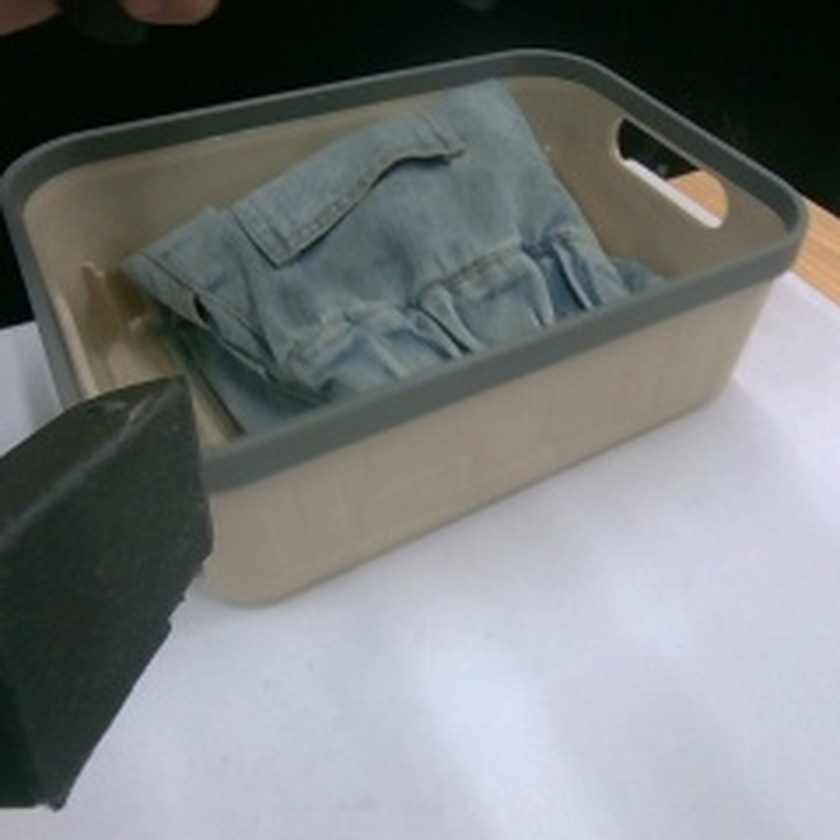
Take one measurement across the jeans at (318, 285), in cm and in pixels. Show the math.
Physical size ≈ 18.0 cm
Edges: (175, 346), (558, 185)
Size in the image = √((558 − 175)² + (346 − 185)²) = 415 px
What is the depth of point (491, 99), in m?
0.35
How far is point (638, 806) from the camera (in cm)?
22.5
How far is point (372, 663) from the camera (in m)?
0.25
